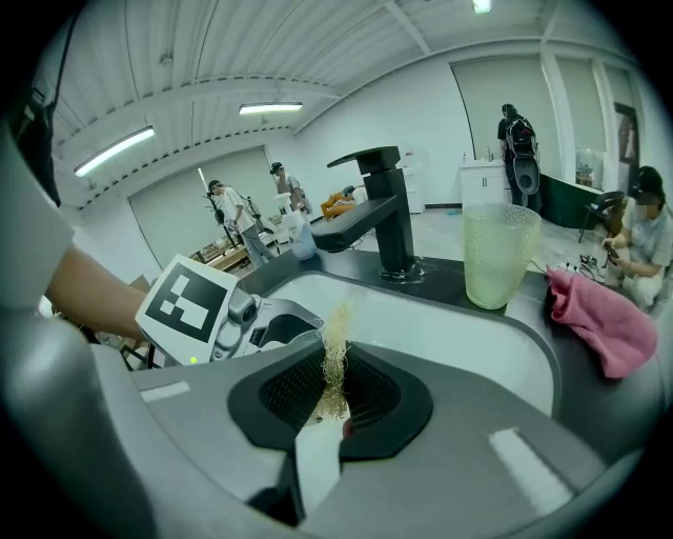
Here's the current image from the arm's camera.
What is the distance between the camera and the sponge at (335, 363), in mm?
89mm

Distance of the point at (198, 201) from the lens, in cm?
277cm

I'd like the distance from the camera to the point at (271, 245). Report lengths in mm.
3776mm

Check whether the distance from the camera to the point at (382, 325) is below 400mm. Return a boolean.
true

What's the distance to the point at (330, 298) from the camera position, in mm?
281mm

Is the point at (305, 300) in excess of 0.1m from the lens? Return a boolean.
true

